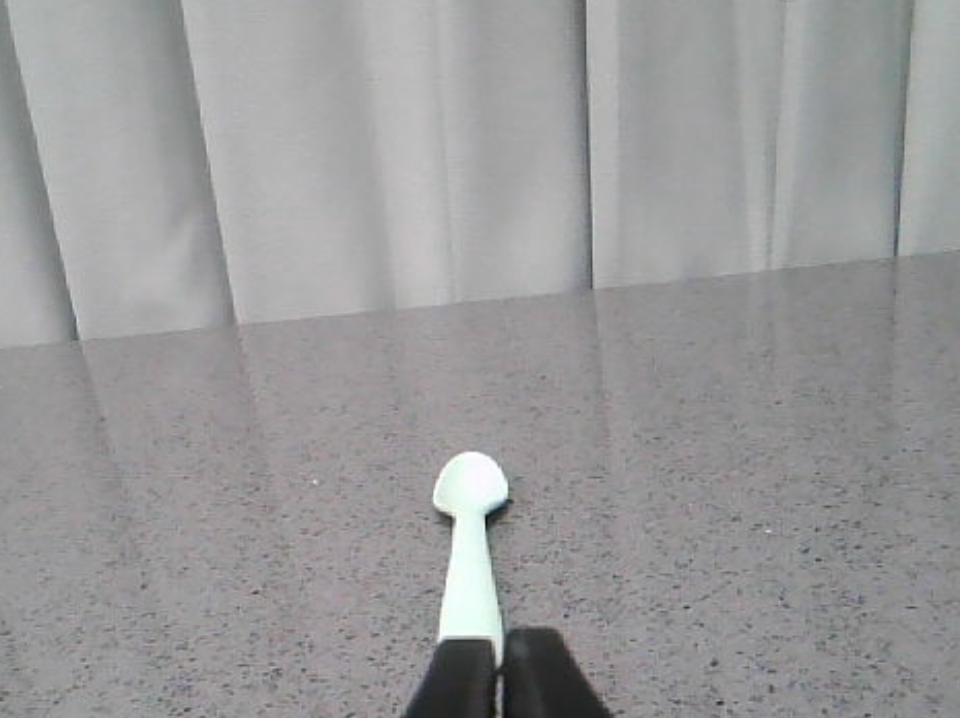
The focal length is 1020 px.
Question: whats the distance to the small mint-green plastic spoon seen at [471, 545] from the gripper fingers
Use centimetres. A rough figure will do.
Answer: 27 cm.

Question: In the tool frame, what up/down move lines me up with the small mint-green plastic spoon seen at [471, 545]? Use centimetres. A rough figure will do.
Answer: Down by 11 cm.

